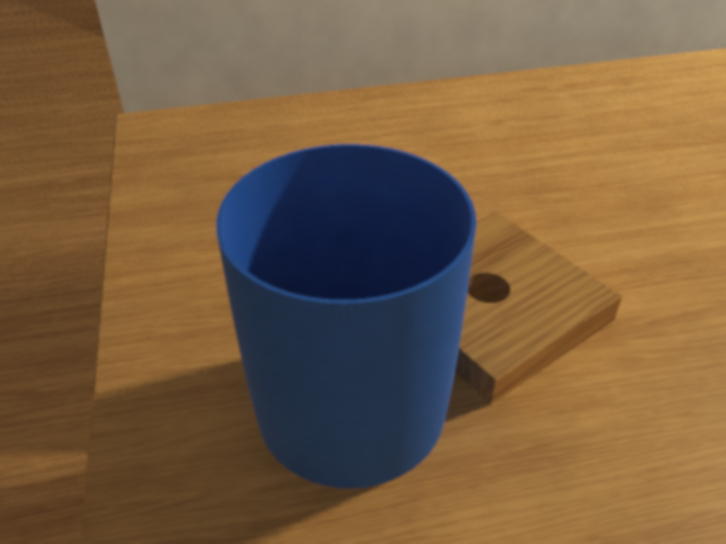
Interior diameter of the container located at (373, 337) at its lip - 11.5 centimetres
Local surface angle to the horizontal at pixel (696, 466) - 0°
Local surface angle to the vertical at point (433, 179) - 0°
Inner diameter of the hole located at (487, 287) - 2.9 centimetres
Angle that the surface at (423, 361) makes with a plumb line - 1°
